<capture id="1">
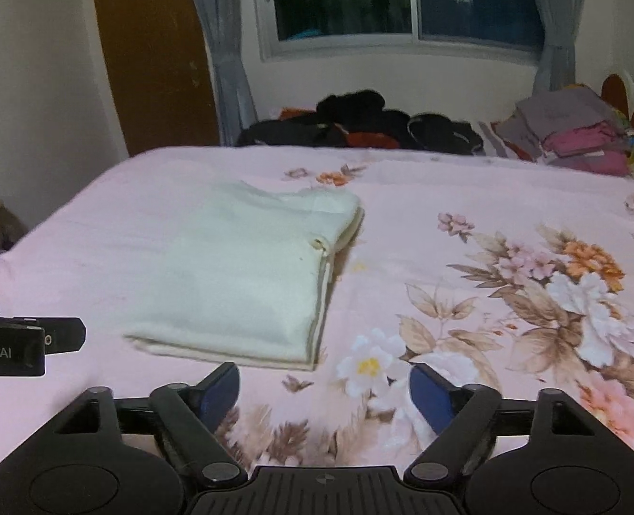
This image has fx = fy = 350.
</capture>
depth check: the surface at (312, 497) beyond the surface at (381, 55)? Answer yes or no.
no

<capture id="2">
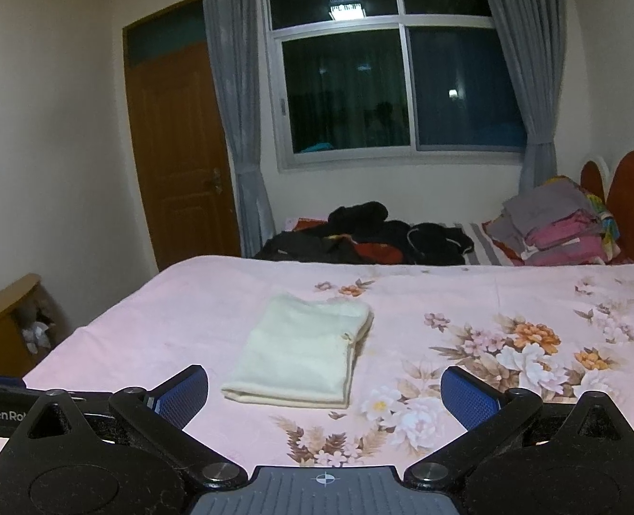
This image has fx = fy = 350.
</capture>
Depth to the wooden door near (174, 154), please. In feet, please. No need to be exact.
8ft

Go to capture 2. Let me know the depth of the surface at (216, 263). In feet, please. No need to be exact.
3ft

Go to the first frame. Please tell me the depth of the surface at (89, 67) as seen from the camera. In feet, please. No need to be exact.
7ft

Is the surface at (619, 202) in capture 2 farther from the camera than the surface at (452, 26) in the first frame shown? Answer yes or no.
no

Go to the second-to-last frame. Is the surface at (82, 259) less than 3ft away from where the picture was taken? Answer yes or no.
yes

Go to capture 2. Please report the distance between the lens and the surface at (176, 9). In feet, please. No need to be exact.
7ft

